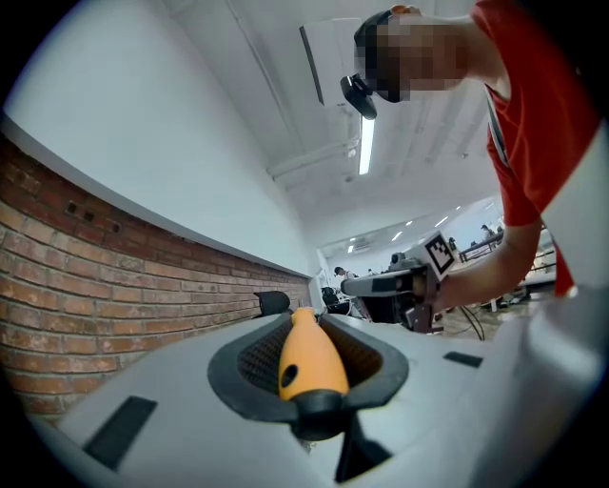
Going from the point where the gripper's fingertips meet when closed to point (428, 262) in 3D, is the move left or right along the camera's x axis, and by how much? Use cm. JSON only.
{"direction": "right", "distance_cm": 17.9}

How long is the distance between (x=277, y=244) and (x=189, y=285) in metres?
1.04

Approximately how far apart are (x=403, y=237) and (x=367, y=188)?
9.986 feet

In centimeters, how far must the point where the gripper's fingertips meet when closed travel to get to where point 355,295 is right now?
11.3

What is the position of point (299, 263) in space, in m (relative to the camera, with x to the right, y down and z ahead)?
(-0.063, 0.300, 2.255)

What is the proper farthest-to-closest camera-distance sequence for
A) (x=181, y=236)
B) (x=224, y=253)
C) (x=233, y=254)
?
1. (x=233, y=254)
2. (x=224, y=253)
3. (x=181, y=236)

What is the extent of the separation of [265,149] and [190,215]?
1.91m

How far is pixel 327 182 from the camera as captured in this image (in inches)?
115.27

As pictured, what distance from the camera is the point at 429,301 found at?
16.5cm

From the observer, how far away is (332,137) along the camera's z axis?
2.07 metres

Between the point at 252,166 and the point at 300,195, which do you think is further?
the point at 300,195

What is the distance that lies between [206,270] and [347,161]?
8.693 feet

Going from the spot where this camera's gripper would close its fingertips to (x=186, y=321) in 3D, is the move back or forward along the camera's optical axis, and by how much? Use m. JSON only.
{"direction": "forward", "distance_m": 0.397}

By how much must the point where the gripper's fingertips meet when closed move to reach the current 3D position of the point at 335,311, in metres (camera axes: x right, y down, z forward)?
(0.321, 0.628, 1.268)

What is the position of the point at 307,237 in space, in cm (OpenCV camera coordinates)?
(10.9, -16.2, 343.7)

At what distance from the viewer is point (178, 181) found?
0.50 metres

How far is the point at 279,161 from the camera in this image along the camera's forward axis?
2.21 metres

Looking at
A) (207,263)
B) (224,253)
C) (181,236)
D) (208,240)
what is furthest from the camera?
(224,253)

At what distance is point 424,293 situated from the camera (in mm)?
173

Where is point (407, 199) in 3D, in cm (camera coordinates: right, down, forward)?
(267.3, -115.0, 313.1)

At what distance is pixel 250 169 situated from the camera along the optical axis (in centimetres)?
135.8

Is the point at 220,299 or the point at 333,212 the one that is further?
the point at 333,212

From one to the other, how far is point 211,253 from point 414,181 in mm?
4692

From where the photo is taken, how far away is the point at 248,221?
1.09m

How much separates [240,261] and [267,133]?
1808 mm

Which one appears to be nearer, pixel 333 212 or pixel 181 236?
pixel 181 236

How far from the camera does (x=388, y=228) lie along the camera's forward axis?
10.501 ft
